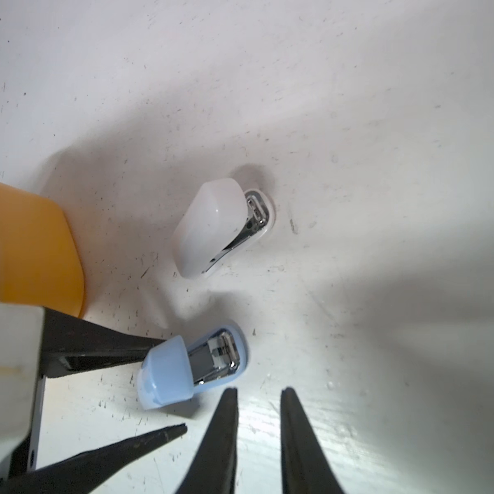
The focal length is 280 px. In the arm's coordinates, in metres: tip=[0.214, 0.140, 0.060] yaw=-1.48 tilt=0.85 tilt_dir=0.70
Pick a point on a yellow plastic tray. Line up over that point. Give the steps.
Yellow plastic tray: pixel (5, 245)
Going straight down, the gripper lands at: (309, 371)
Error right in the picture ≈ -0.186 m
Error up in the picture ≈ 0.067 m
Picture right, in the arm's axes = (cos(yaw), sin(yaw)) = (cos(-1.48), sin(-1.48)) = (0.091, -0.996)
Picture up, in the arm's axes = (-sin(yaw), cos(yaw)) = (0.996, 0.091)
Move = error right * picture right + error up * picture up = -0.186 * (0.091, -0.996) + 0.067 * (0.996, 0.091) = (0.050, 0.191) m
Target = tip + move = (0.214, 0.140) + (0.050, 0.191) = (0.264, 0.331) m
Distance to move = sqrt(0.050^2 + 0.191^2) = 0.197 m
Lined up already (within 0.02 m)? 0.197 >= 0.02, so no
